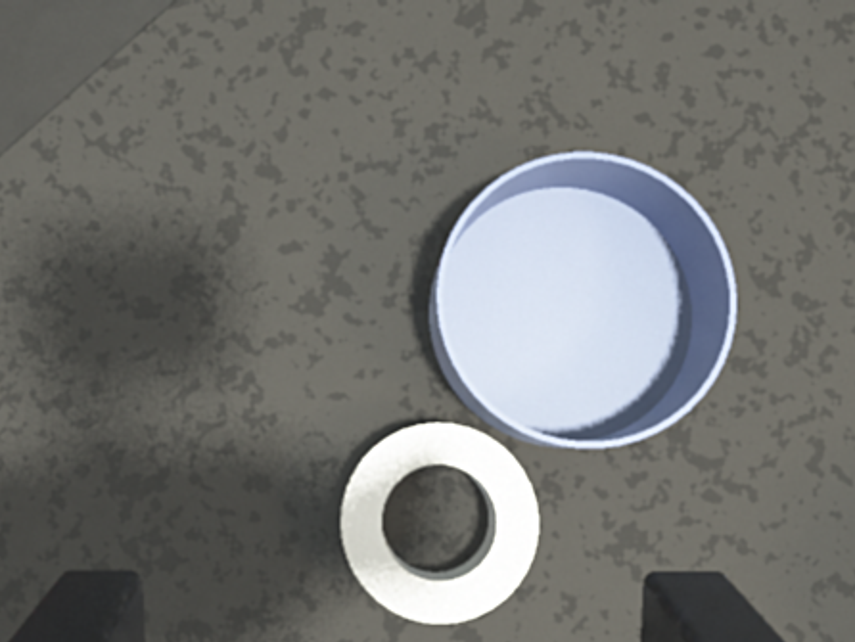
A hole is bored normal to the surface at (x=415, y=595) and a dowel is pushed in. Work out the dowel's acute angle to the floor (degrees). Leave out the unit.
90
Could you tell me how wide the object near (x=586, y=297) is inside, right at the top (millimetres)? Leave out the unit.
76
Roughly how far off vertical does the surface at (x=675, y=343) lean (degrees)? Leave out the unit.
90
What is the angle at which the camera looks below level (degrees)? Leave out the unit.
82
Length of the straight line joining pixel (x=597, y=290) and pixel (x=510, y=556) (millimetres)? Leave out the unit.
83
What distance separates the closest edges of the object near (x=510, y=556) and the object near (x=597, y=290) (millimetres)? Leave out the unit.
5
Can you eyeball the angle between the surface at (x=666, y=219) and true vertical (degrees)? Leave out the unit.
0
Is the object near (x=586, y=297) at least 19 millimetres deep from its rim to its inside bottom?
Yes.
